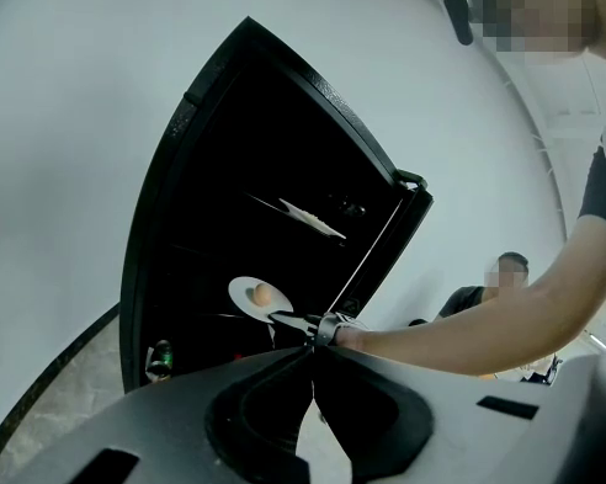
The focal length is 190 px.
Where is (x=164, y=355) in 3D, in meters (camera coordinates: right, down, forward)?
(-0.384, 0.303, 0.392)

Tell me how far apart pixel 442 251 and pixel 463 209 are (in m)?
0.335

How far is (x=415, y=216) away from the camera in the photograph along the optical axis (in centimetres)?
31.4

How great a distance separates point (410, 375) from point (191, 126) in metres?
0.248

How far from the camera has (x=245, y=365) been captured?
0.075 meters

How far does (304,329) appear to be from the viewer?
299mm

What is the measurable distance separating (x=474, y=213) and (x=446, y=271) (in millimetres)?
493

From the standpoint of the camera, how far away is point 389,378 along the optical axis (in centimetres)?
5.9

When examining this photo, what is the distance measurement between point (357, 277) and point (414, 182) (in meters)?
0.213

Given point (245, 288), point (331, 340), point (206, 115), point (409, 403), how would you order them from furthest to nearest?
point (245, 288) > point (331, 340) > point (206, 115) > point (409, 403)

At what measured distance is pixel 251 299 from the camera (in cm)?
36.1

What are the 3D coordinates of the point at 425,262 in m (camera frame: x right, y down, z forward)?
(0.831, 0.134, 1.111)

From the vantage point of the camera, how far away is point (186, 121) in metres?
0.148

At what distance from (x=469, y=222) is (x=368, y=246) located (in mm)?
1339

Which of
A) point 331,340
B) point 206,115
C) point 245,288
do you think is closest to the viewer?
point 206,115

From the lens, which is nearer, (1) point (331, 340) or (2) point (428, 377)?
(2) point (428, 377)

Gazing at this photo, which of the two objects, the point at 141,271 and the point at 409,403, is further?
the point at 141,271

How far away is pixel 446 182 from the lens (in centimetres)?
94.3

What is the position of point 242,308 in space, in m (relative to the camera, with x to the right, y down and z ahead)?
(-0.113, 0.121, 0.322)

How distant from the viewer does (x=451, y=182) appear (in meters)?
0.952

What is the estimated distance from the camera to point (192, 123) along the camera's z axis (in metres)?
0.153

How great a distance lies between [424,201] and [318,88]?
0.859 ft
